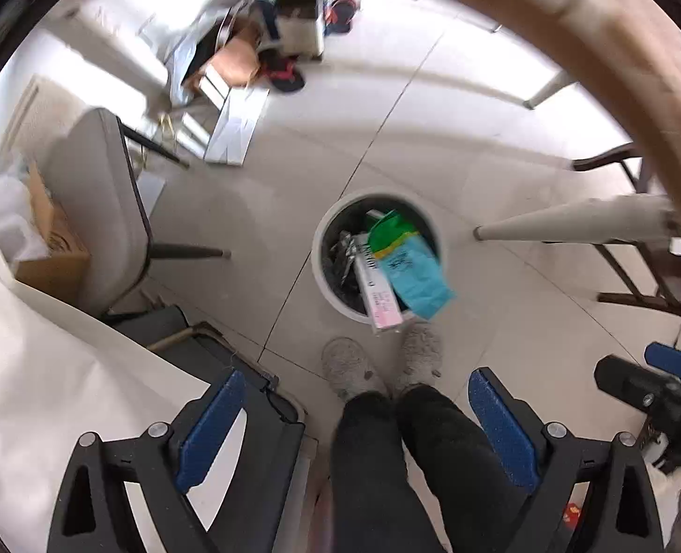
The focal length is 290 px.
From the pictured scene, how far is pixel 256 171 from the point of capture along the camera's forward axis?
67.7cm

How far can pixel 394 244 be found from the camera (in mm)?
453

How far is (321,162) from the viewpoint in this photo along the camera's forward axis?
0.667 meters

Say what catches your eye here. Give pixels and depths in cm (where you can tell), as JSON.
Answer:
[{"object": "tiled floor", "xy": [516, 306], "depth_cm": 67.2}, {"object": "crumpled silver wrapper", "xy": [346, 249], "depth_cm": 50.8}, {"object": "round white trash bin", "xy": [322, 276]}]

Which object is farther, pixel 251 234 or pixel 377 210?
pixel 251 234

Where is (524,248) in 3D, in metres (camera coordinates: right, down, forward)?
(0.488, -0.079, 0.656)

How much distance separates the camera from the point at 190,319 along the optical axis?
726 millimetres

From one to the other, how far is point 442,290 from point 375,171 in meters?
0.378

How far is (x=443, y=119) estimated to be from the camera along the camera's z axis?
2.126 feet

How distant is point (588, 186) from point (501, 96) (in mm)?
400

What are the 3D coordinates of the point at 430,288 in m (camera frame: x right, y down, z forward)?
(0.138, 0.019, 0.430)

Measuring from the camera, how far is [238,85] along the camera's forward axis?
0.630 m

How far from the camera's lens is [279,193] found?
678mm

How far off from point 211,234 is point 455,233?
0.624 meters

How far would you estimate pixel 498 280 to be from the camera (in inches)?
26.41

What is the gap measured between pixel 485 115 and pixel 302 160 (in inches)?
20.58
